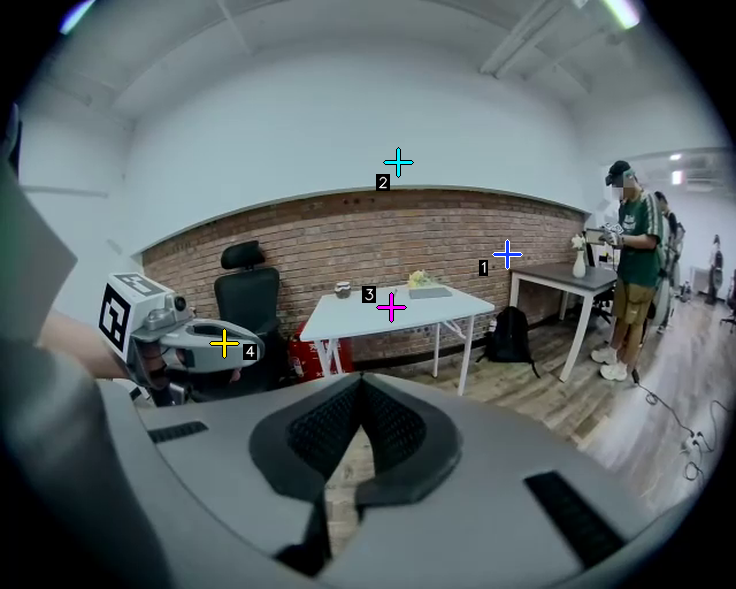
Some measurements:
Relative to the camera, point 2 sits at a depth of 100cm.
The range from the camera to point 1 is 134cm.
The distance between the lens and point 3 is 80cm.
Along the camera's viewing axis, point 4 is 14cm out.
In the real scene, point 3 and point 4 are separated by 71cm, point to point.
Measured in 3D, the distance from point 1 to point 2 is 127cm.
